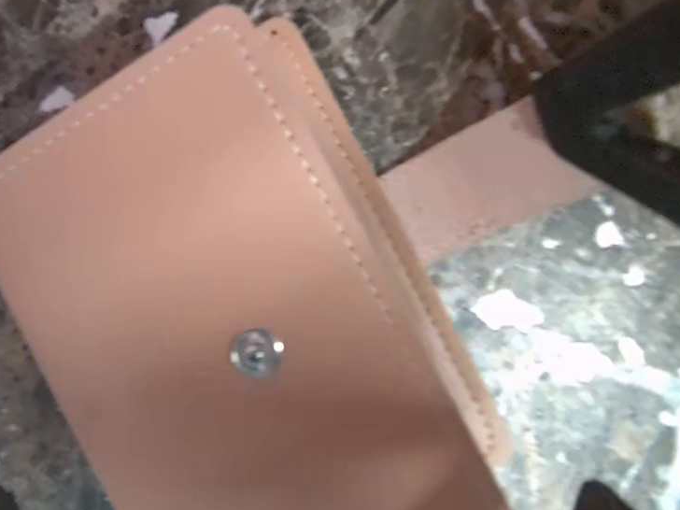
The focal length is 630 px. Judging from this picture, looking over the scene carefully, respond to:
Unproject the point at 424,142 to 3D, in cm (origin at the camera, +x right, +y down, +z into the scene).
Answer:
(1.9, -2.5, 14.4)

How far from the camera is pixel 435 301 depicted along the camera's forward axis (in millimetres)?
146

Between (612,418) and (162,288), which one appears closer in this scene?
(162,288)

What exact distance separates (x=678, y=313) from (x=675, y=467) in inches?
1.28

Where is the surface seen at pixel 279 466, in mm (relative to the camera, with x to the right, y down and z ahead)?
(-11, 35, 119)

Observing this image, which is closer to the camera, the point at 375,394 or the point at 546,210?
the point at 375,394

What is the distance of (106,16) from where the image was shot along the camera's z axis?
135 millimetres

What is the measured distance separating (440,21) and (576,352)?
77 mm

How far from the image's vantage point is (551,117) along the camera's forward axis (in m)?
0.118

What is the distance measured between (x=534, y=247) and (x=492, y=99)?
33mm

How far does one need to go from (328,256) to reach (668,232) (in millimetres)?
88

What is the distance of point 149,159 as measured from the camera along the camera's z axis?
108 mm

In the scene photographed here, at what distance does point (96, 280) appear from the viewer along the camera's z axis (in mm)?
115

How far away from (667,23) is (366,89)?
0.069m

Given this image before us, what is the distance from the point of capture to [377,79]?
5.58 inches

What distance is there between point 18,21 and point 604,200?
0.459 feet

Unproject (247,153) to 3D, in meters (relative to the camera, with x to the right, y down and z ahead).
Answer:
(-0.016, -0.017, 0.106)

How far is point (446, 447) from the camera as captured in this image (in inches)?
4.49

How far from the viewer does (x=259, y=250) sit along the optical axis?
11.0 centimetres

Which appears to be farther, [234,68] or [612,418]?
[612,418]

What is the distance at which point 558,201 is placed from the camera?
0.148 metres
